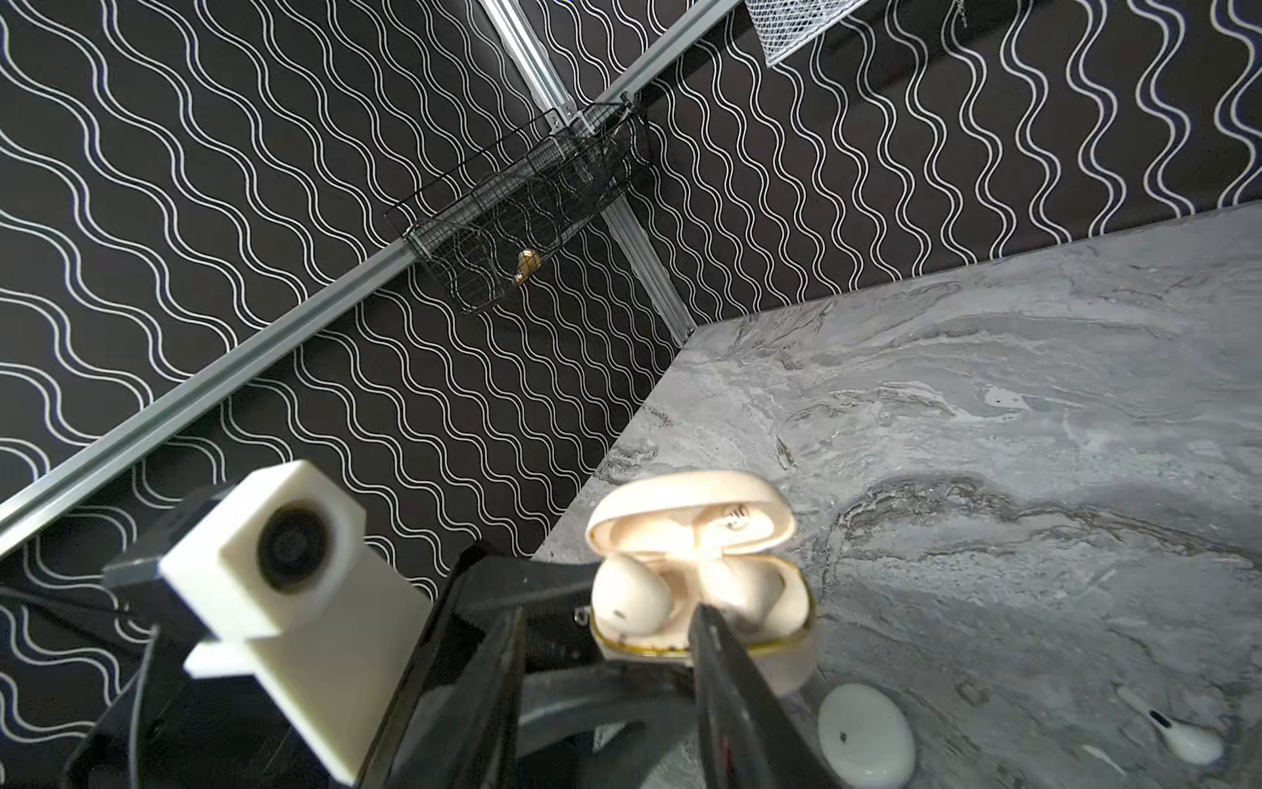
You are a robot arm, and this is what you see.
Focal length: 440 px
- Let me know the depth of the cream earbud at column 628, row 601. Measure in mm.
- approximately 101 mm
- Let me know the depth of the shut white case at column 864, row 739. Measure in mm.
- approximately 247 mm
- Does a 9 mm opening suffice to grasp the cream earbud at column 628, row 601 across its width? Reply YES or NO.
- NO
